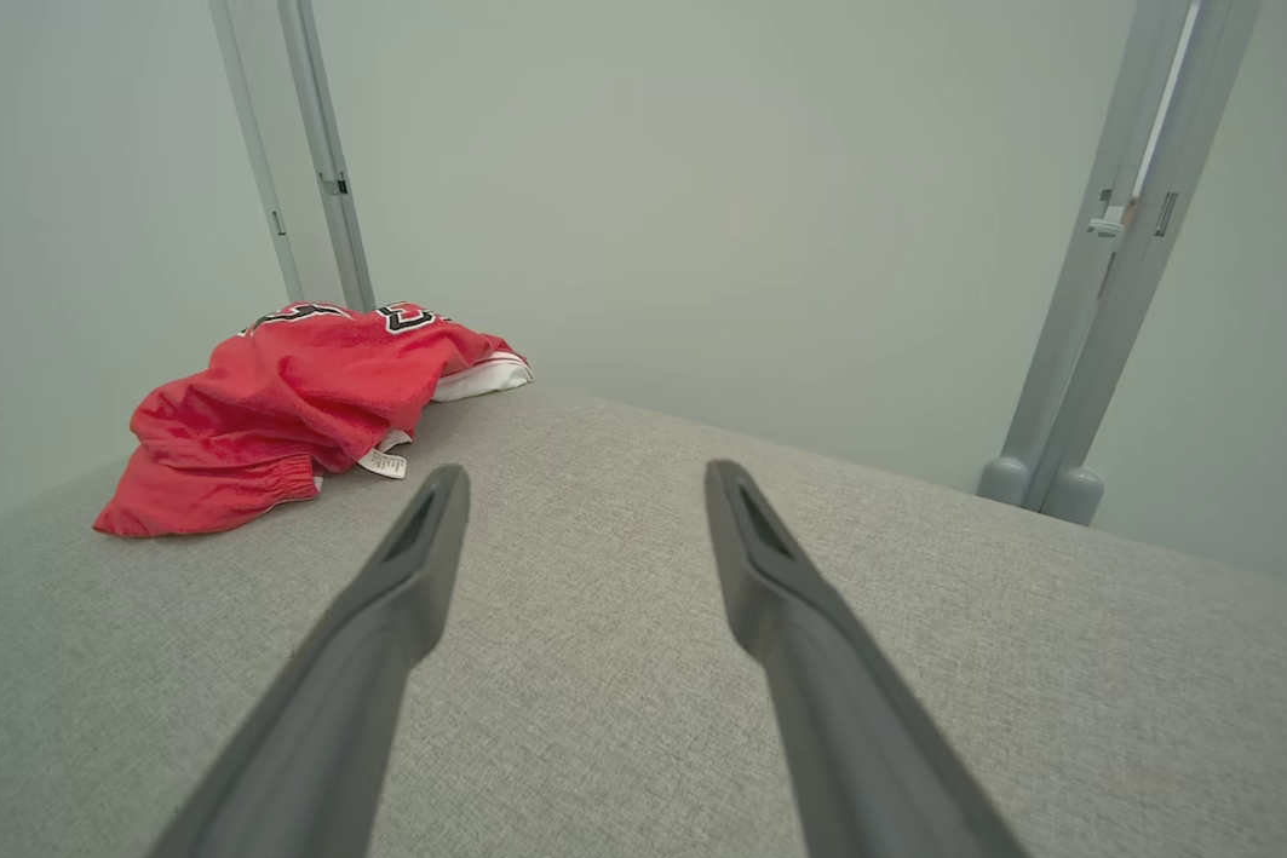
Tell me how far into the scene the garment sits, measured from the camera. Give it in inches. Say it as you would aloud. Fourteen inches.
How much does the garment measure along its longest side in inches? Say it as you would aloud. Nine inches.
